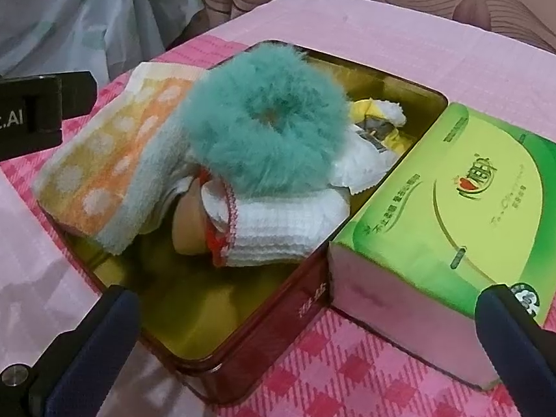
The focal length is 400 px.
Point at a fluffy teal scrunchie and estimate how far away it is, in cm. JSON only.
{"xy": [265, 122], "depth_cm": 18.9}
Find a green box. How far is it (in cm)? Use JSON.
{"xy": [478, 207], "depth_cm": 16.8}
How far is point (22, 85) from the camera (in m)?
0.08
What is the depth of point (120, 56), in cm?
73.5
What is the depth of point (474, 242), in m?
0.15
